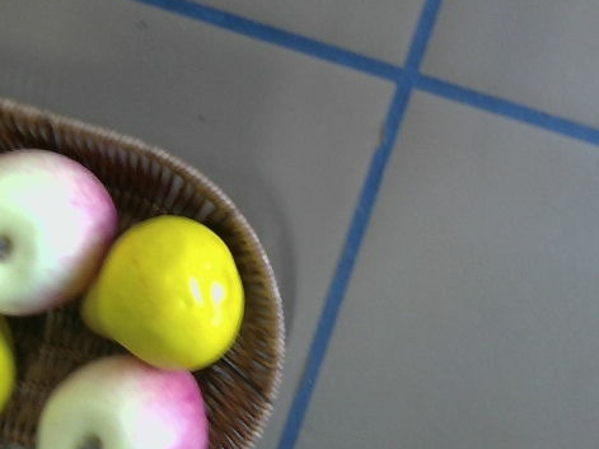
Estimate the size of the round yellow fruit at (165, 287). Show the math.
Actual size ≈ 7.5 cm
Edge pixels: (107, 254), (238, 329)
Size in pixels = √((238 - 107)² + (329 - 254)²) = 151 px
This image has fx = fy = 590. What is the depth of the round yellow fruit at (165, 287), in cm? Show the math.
Depth = focal length · actual size / size in pixels = 590 · 7.5 / 151 = 29.3 cm
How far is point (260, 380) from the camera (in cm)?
32.3
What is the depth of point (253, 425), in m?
0.321
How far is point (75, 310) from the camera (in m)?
0.339
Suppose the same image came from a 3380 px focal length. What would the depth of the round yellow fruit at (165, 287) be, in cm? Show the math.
Depth = focal length · actual size / size in pixels = 3380 · 7.5 / 151 = 167.9 cm
